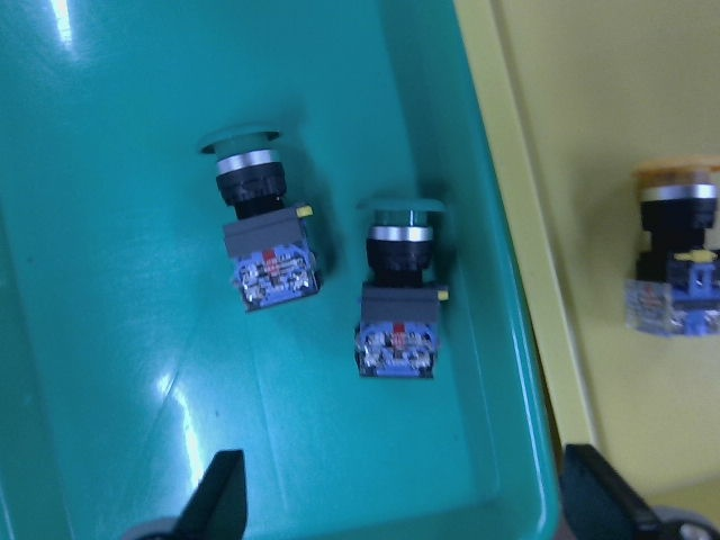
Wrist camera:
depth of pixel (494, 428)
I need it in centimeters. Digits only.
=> 24.4
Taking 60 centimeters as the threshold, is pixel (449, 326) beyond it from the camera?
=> Nope
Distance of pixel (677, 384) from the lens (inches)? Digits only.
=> 9.9
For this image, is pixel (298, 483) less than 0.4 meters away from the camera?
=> Yep
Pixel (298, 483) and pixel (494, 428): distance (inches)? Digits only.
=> 3.8
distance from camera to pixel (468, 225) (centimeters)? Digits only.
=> 23.7
